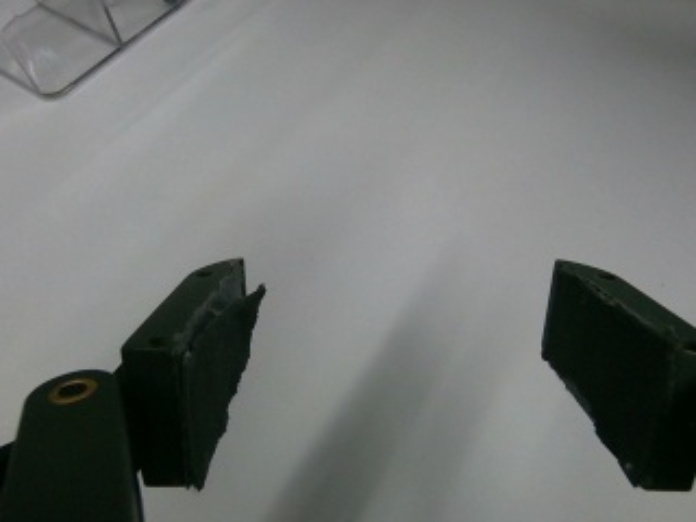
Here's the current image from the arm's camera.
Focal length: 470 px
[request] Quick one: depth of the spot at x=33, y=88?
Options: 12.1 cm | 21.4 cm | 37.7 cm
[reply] 21.4 cm
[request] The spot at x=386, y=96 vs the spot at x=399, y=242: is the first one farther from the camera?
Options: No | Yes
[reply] Yes
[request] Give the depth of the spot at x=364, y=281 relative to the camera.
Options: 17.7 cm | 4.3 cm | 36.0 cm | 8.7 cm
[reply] 17.7 cm
